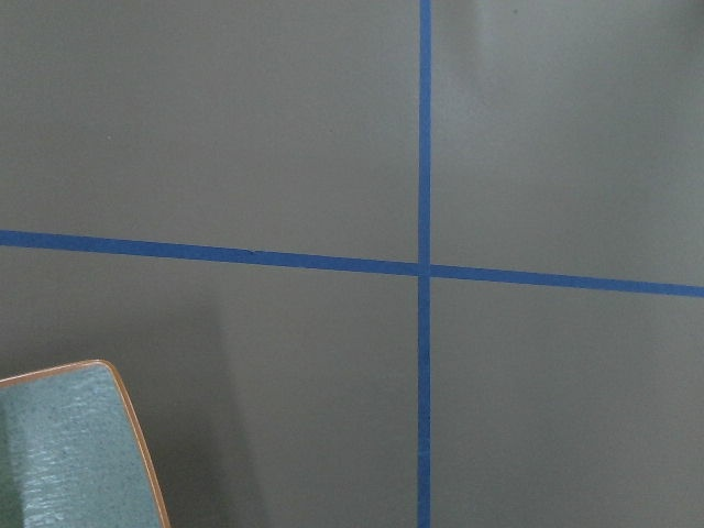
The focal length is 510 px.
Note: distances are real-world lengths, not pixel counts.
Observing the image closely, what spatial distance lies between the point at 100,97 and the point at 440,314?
29.3 centimetres

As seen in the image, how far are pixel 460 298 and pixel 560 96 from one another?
0.217 m

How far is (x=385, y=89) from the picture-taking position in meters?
0.417

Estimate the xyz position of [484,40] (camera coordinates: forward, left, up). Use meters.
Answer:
(0.452, -0.117, 0.200)

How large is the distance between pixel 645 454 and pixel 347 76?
1.325 feet

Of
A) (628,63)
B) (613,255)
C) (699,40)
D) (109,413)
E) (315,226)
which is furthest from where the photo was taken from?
(699,40)

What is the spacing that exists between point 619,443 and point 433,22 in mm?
391

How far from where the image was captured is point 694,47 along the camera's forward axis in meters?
0.525

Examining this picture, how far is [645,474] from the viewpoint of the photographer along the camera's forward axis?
1.413 feet

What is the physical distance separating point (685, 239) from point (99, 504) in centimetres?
52.1

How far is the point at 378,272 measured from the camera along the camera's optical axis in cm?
39.2

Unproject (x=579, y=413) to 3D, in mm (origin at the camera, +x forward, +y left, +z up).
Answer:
(422, -188, -122)

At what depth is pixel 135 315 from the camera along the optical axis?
339 millimetres

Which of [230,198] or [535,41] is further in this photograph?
[535,41]

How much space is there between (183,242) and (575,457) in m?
0.350

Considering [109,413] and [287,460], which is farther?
[287,460]

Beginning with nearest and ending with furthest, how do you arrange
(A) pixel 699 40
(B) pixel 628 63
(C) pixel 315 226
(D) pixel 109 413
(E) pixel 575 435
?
(D) pixel 109 413
(C) pixel 315 226
(E) pixel 575 435
(B) pixel 628 63
(A) pixel 699 40

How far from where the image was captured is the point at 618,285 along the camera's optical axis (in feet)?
1.486

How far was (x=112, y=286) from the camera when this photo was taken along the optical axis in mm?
338

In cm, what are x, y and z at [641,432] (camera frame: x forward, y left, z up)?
(43.6, -24.8, -14.3)

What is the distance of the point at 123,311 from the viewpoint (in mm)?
337

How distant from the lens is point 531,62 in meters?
0.463
